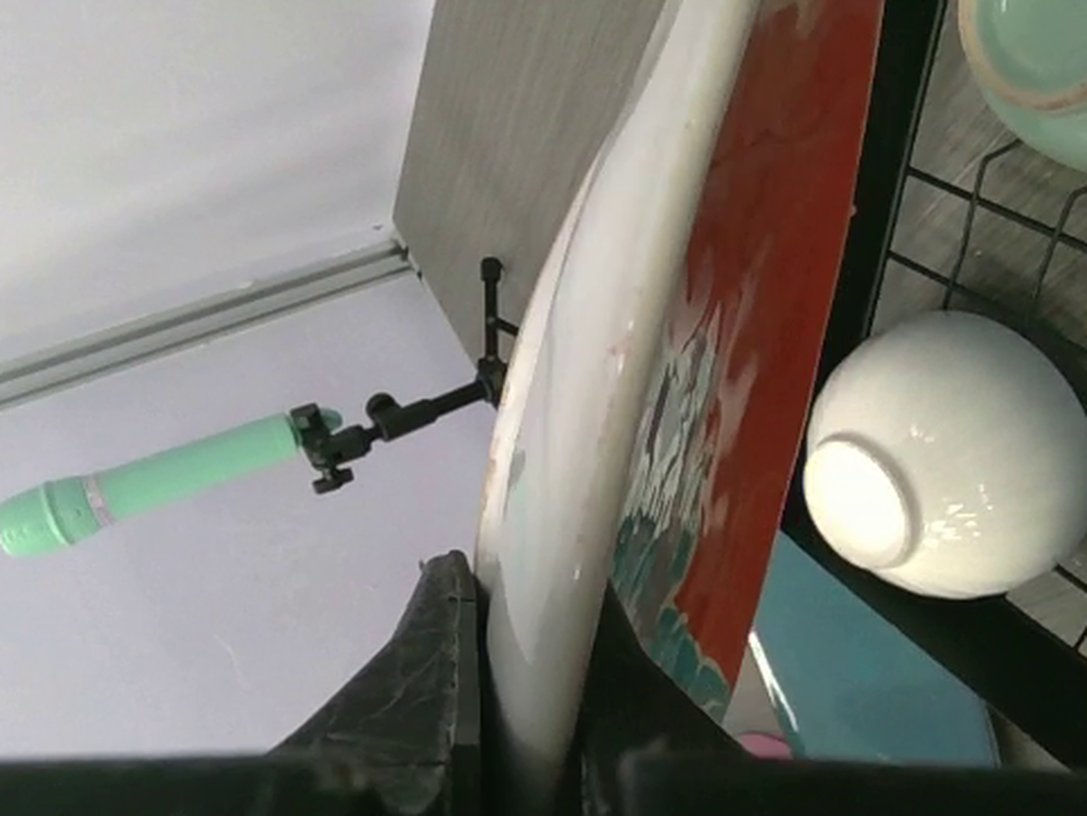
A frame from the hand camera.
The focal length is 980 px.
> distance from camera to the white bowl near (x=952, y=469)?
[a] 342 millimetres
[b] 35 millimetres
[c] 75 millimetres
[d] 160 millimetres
[a]
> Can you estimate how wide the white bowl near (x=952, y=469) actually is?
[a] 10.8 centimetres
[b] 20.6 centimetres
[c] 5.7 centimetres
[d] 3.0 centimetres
[a]
